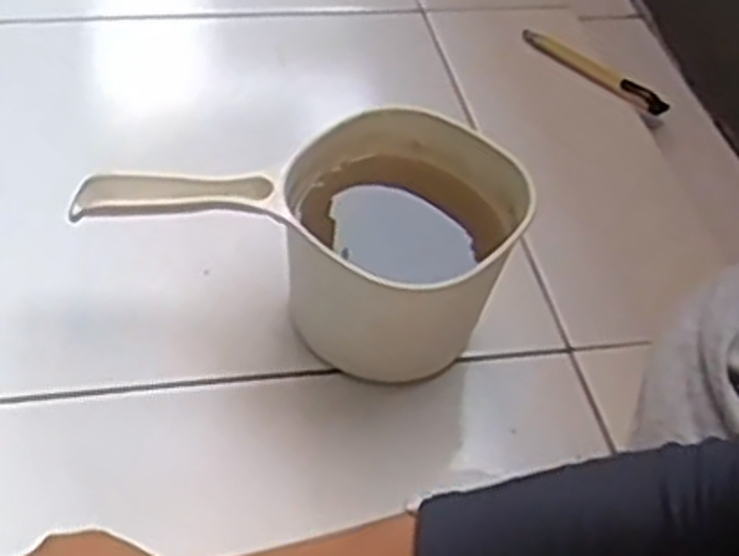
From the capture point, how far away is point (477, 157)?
2.252 ft

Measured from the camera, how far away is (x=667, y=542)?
35.8 centimetres

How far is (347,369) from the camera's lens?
0.687 metres

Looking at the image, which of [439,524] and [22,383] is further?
[22,383]

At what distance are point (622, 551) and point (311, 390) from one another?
0.338 m

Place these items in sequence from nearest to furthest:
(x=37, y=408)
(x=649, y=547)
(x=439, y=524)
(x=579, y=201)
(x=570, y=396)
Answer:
(x=649, y=547) < (x=439, y=524) < (x=37, y=408) < (x=570, y=396) < (x=579, y=201)

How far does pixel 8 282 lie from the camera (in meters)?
0.711

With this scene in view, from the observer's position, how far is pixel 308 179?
0.669m

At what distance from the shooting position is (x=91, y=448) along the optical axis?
25.54 inches

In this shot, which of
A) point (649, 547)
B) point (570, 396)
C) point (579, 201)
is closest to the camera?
point (649, 547)

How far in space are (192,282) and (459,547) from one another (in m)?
0.365

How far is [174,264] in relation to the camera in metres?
0.733

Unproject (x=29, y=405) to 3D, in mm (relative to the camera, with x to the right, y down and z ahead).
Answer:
(-205, 76, 641)

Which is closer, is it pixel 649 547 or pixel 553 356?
pixel 649 547

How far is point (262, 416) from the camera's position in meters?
0.676

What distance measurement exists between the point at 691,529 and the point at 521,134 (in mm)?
574

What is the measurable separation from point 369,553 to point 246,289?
0.316m

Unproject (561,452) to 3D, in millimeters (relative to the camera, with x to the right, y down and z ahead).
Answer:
(116, 105, 676)

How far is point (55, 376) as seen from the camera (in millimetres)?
690

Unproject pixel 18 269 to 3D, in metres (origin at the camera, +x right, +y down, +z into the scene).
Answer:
(-0.240, -0.006, 0.718)

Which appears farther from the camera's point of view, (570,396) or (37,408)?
(570,396)

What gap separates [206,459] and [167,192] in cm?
16.8
